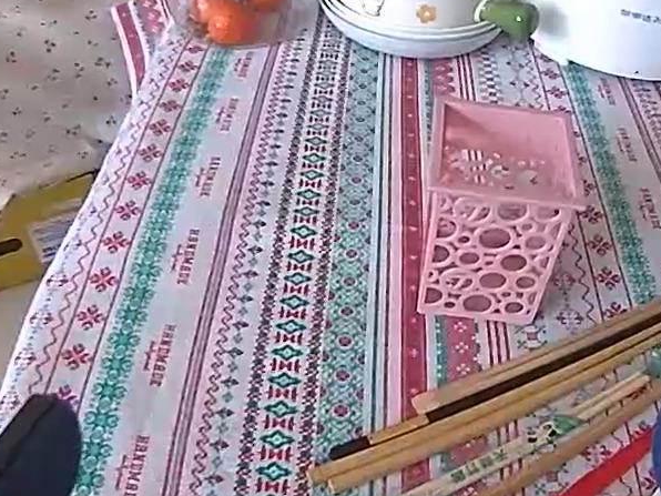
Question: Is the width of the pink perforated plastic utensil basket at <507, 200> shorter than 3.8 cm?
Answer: nope

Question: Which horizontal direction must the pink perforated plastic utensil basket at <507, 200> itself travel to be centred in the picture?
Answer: left

